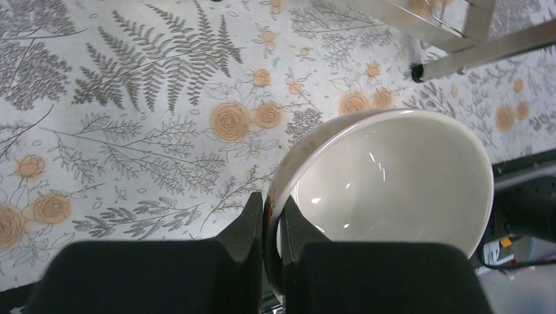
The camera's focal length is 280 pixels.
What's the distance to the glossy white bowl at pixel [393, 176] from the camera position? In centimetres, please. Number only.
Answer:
17.1
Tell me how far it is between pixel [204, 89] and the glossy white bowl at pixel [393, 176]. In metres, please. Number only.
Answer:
0.195
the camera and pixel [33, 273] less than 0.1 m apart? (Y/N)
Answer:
N
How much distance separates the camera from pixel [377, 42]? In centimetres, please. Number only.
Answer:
33.5
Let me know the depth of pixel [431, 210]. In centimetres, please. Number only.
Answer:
16.2
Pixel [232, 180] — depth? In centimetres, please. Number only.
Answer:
29.1
